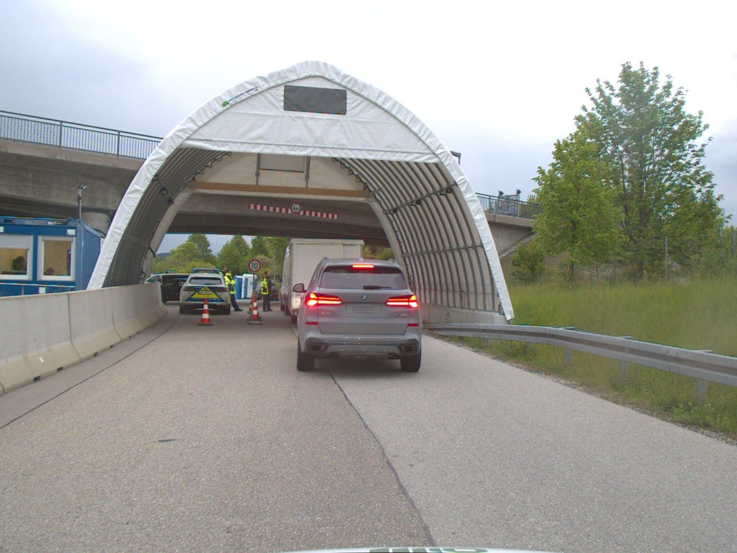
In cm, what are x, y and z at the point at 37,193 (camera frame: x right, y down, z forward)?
(-1492, -357, 3396)

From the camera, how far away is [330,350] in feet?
36.3

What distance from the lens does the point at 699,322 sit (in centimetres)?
1212

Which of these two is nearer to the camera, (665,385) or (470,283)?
(665,385)

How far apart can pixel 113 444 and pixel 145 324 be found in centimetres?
1387

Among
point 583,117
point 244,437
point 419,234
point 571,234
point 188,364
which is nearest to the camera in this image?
point 244,437

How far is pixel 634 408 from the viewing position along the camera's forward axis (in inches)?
346

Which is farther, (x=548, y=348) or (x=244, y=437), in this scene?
(x=548, y=348)

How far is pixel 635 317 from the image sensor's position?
1447 cm

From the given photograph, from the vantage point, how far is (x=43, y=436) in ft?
23.0

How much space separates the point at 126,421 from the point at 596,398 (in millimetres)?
5683

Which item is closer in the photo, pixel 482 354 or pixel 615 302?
pixel 482 354

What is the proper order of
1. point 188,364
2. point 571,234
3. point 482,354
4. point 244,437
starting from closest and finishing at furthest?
point 244,437
point 188,364
point 482,354
point 571,234

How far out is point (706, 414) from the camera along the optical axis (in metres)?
8.11

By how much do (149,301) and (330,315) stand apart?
1302cm

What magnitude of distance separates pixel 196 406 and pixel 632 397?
553 centimetres

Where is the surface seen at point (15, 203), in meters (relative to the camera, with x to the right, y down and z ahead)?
(-17.85, -3.50, 38.18)

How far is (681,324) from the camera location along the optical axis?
43.3 feet

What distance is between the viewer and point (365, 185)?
96.5 feet

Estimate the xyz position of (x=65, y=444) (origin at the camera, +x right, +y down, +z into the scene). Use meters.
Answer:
(-2.73, 1.44, 6.80)

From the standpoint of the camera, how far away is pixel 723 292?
14.2 metres

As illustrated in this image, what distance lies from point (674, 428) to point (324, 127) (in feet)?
43.4

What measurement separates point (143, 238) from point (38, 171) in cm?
1222
